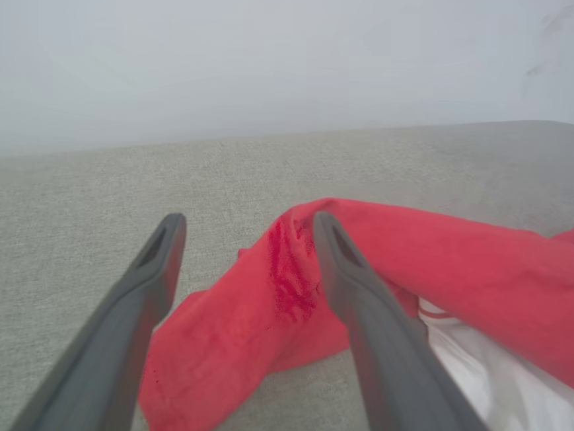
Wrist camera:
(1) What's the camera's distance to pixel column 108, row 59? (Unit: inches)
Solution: 16.1 inches
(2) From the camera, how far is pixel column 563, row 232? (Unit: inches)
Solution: 11.2 inches
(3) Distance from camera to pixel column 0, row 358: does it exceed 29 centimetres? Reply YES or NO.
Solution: NO
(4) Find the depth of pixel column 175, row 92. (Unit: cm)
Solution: 46.8 centimetres
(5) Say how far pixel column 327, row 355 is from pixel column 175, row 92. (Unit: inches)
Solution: 17.0 inches
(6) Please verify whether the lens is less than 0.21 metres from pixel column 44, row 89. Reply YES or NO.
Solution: NO
